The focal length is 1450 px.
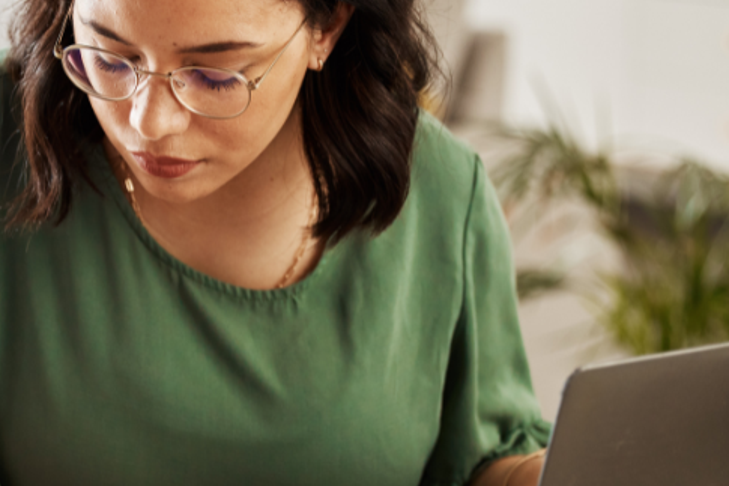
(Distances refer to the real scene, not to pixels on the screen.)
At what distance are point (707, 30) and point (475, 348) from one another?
355cm

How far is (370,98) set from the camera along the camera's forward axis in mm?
1160

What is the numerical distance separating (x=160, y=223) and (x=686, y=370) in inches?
21.0

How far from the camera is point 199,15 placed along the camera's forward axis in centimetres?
96

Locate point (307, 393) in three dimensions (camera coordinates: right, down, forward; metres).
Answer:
(-0.05, 0.12, 1.15)

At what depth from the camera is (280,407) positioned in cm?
114

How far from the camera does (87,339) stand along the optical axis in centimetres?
112

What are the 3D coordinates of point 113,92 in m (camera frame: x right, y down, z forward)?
(-0.17, -0.10, 1.00)

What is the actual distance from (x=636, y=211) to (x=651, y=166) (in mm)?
198

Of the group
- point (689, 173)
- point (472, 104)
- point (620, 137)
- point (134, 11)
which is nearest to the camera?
point (134, 11)

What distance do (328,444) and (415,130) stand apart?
0.27 metres

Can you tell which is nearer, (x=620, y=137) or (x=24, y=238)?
(x=24, y=238)

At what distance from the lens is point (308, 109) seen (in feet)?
3.87

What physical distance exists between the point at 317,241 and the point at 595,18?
12.3ft

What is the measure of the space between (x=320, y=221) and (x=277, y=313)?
86 millimetres

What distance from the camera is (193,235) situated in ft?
3.86

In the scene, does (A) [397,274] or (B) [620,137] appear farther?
(B) [620,137]

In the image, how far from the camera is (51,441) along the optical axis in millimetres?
1109

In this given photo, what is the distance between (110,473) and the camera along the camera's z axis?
1.12 m

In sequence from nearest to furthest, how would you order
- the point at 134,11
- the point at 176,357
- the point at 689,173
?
the point at 134,11 → the point at 176,357 → the point at 689,173

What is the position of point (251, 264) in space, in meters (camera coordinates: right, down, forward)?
(-0.09, 0.02, 1.18)

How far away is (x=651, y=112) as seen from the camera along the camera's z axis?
15.5 ft

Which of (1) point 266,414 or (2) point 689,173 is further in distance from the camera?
(2) point 689,173
